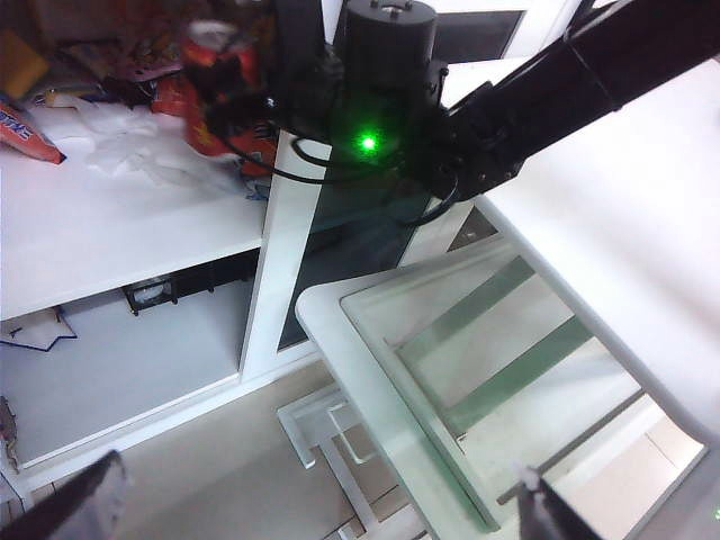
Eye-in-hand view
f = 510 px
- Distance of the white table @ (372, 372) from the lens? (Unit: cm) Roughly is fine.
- 75 cm
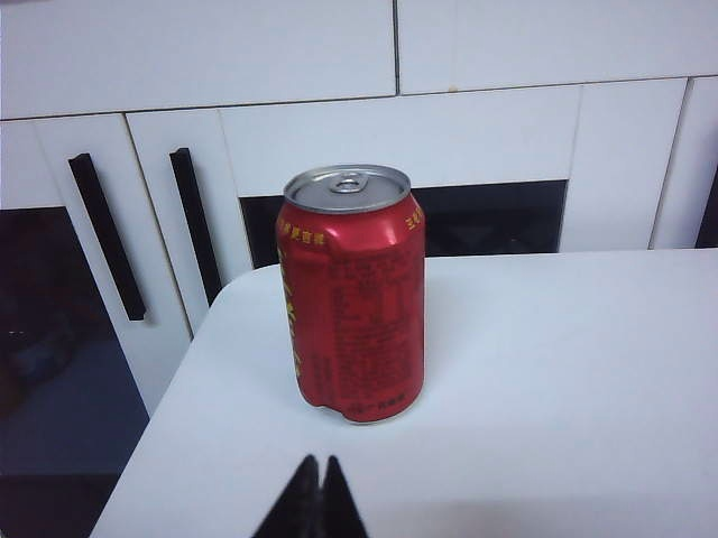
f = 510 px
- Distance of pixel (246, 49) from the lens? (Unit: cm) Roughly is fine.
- 34 cm
